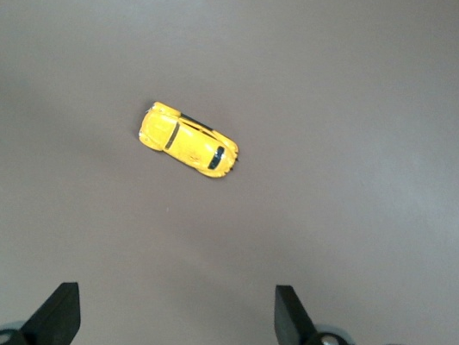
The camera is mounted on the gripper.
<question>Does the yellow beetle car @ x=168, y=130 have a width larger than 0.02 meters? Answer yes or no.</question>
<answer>yes</answer>
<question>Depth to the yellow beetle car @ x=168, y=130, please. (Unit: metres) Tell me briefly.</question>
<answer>Depth: 0.331 meters.</answer>
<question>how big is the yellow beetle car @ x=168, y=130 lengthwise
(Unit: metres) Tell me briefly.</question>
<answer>Roughly 0.102 meters at its longest.</answer>
